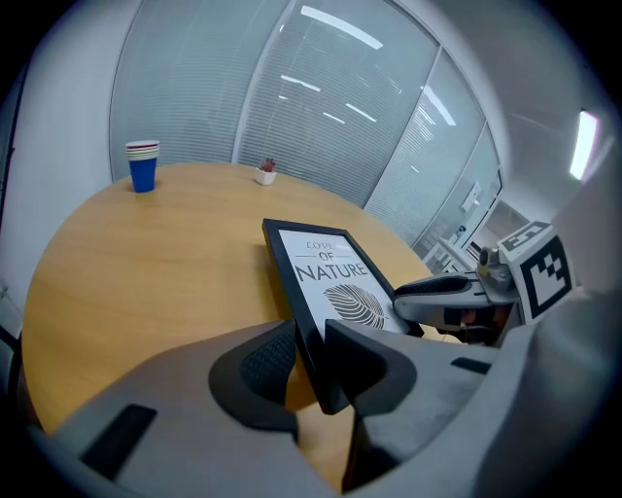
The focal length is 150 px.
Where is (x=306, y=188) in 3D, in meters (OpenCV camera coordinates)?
(-0.021, -0.275, 0.637)

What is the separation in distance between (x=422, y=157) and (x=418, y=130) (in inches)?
9.94

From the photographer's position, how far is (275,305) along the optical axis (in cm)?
15.4

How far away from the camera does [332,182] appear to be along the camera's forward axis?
43.01 inches

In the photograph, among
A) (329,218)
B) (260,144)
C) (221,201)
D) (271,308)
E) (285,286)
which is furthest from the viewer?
(260,144)

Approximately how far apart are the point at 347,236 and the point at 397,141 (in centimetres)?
128.9

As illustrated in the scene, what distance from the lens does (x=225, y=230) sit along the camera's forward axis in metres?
0.221

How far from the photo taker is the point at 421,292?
17.0 cm

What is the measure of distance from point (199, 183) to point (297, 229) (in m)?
0.356

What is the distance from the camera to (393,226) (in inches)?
59.80

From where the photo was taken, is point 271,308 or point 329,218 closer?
point 271,308

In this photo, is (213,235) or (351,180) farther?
(351,180)

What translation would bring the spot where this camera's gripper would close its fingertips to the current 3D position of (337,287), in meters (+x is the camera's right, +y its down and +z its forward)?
(0.020, -0.013, 0.041)

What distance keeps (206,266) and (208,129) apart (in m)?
1.044

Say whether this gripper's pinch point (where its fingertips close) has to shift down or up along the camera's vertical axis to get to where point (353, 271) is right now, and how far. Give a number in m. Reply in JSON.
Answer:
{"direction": "up", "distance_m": 0.023}

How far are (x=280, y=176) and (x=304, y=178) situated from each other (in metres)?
0.420

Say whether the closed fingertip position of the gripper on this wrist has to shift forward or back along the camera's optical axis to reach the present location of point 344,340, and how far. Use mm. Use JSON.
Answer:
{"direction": "back", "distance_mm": 32}

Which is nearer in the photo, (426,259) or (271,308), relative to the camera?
(271,308)

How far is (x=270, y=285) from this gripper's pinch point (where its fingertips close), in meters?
0.086

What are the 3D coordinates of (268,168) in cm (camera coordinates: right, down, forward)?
(-14.0, -26.4, 43.8)

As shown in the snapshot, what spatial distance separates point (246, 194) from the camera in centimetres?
36.1

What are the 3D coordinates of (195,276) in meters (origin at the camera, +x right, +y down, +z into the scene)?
(-0.131, 0.032, 0.141)

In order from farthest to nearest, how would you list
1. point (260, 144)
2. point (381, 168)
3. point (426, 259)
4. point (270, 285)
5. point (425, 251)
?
1. point (425, 251)
2. point (426, 259)
3. point (381, 168)
4. point (260, 144)
5. point (270, 285)

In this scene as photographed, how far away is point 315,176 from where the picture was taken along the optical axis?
103.5 cm

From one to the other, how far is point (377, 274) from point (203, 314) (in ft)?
0.707

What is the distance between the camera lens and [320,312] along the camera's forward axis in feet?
0.407

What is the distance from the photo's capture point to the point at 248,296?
0.495 feet
